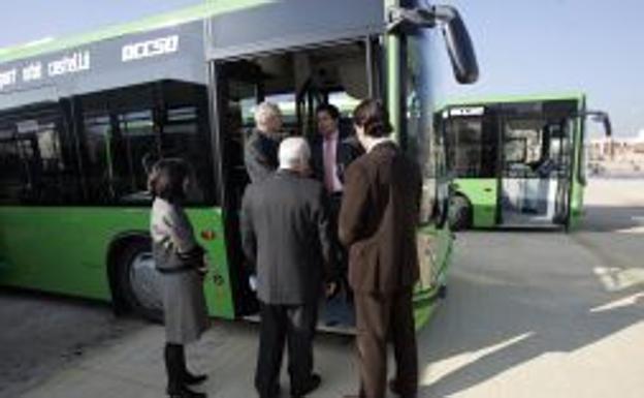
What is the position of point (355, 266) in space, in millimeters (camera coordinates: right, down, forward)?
(225, 451, 4324)

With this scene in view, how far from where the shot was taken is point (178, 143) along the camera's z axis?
602cm

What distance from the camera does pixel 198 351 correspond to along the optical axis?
597 centimetres

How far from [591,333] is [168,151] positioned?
4380 mm

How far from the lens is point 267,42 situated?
5473 mm

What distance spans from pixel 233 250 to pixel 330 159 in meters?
1.29

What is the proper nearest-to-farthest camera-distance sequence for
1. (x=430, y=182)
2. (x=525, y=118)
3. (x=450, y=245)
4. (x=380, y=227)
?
(x=380, y=227) < (x=430, y=182) < (x=450, y=245) < (x=525, y=118)

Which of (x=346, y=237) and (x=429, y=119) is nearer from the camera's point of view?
(x=346, y=237)

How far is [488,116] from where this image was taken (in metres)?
13.6

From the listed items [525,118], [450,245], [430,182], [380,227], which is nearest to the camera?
[380,227]

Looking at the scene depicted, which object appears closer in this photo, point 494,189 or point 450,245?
point 450,245

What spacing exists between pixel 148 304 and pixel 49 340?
3.39ft

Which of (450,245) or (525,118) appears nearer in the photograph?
(450,245)

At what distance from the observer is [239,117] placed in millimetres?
6160

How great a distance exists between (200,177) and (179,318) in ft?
5.28

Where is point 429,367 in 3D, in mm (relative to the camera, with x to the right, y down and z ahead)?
(901, 1405, 5375)

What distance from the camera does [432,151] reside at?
5.86m

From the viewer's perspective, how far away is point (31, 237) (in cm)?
761

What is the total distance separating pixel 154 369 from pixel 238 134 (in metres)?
2.23

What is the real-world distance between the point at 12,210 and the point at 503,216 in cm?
960

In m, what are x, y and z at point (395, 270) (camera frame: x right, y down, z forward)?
(0.49, 0.47, 4.25)

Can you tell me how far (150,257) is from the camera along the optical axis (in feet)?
21.8

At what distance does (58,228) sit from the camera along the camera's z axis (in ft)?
23.7
